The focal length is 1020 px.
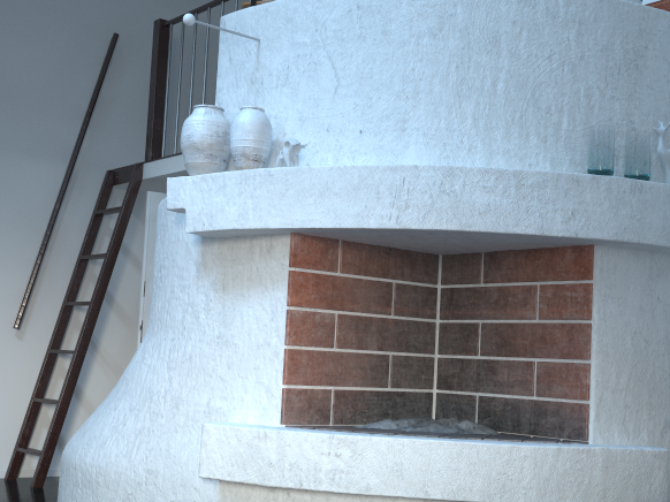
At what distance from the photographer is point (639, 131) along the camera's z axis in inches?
144

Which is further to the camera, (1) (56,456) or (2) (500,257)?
(1) (56,456)

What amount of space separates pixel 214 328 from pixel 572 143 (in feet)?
5.05

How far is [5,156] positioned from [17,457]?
2082mm

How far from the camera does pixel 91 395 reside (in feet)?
24.4

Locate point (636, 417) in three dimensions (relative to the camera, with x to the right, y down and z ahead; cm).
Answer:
(109, 60, 368)

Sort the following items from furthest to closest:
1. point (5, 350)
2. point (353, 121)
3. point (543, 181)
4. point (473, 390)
point (5, 350) → point (473, 390) → point (353, 121) → point (543, 181)

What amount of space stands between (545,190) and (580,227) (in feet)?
0.58

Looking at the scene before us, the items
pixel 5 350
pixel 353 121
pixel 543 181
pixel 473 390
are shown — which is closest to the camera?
pixel 543 181

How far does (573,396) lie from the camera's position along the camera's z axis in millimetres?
3662

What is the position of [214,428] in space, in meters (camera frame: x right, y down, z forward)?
(-0.44, 0.65, 3.73)

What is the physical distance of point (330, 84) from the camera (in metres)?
3.85

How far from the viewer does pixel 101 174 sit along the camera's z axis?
24.9 feet

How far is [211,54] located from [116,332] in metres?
2.36

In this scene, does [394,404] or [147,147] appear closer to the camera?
[394,404]

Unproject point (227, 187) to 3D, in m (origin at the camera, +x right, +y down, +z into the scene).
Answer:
(-0.40, -0.24, 3.83)

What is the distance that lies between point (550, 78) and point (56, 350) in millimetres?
4486

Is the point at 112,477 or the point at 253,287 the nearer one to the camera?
the point at 253,287

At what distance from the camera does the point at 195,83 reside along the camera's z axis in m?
8.15

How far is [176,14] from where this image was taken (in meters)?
8.08

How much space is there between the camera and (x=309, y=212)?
143 inches

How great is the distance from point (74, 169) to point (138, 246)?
2.46 ft

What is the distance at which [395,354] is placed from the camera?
4077 mm
